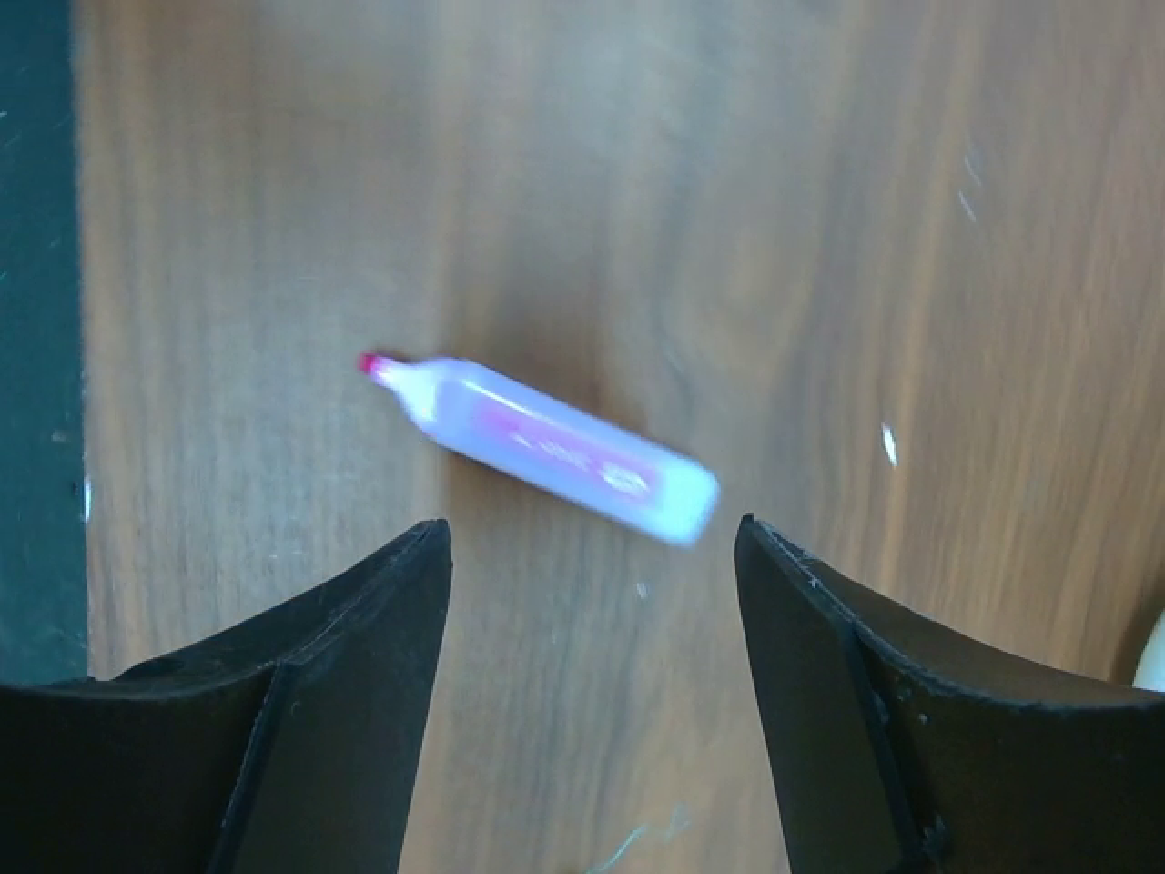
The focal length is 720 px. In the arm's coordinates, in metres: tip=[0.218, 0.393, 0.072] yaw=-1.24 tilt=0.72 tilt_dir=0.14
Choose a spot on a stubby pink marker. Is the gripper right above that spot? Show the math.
Stubby pink marker: pixel (486, 417)
Going straight down, the gripper lands at: (564, 486)
Error right in the picture: about -0.020 m
Error up in the picture: about 0.019 m
Picture right, in the arm's axes = (cos(yaw), sin(yaw)) = (cos(-1.24), sin(-1.24)) = (0.325, -0.946)
Picture up, in the arm's axes = (-sin(yaw), cos(yaw)) = (0.946, 0.325)
Move = error right * picture right + error up * picture up = -0.020 * (0.325, -0.946) + 0.019 * (0.946, 0.325) = (0.011, 0.025) m
Goal = tip + move = (0.218, 0.393) + (0.011, 0.025) = (0.229, 0.418) m
Distance to move = sqrt(0.011^2 + 0.025^2) = 0.027 m
Lined up (within 0.02 m)? 0.027 >= 0.02, so no
